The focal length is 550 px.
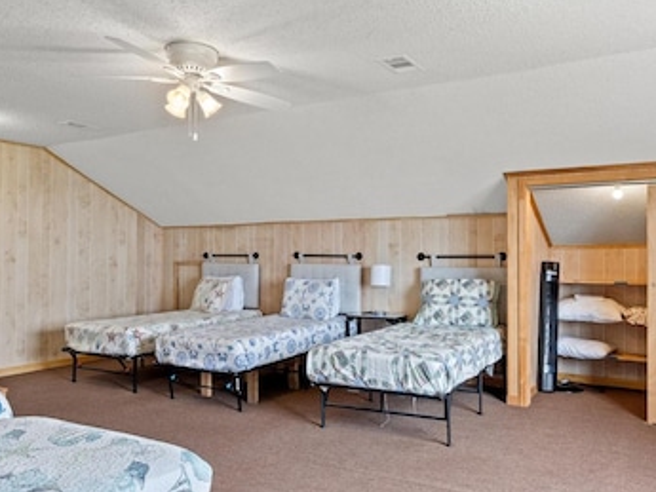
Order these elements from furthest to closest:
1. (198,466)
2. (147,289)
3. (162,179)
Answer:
(147,289), (162,179), (198,466)

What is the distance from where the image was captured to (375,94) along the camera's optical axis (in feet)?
13.9

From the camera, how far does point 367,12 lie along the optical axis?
2.77 metres

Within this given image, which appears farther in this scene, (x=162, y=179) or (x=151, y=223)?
(x=151, y=223)

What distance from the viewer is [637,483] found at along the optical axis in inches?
116

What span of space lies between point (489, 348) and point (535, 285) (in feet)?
2.91

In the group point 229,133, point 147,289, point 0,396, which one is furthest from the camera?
point 147,289

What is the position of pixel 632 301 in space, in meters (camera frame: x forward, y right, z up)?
(5.20, 3.03, -0.55)

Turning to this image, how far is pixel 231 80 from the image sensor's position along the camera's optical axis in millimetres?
3843

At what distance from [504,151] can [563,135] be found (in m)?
0.52

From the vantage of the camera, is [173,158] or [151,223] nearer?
[173,158]

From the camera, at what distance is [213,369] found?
4707 mm

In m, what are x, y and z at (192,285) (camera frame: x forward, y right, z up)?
(7.66, -1.81, -0.55)

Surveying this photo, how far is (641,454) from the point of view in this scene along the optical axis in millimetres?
3385

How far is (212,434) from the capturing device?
4.04 m

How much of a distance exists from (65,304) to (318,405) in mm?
3725

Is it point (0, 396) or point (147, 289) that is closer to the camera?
point (0, 396)

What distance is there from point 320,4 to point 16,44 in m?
1.90

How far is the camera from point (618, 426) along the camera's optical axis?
400cm

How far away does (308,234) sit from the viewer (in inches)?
260

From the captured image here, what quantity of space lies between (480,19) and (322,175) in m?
2.93

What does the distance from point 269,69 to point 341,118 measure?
1143mm

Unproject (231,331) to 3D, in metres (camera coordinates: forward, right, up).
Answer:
(5.15, -0.88, -0.80)
